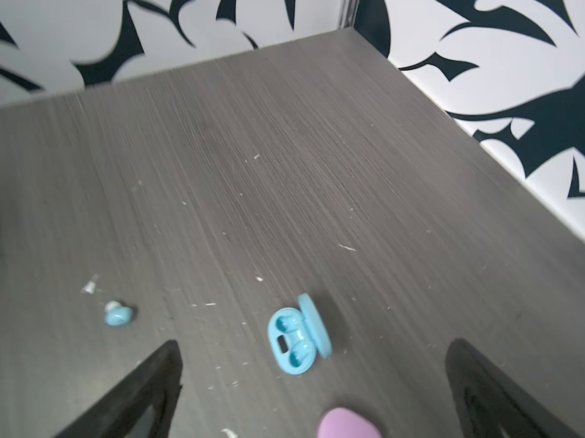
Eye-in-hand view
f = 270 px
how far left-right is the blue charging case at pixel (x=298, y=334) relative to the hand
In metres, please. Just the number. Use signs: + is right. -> -0.024
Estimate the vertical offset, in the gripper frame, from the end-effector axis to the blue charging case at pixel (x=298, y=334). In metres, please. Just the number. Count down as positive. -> 0.151
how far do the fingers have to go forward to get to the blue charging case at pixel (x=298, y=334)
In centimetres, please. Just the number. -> 12.6
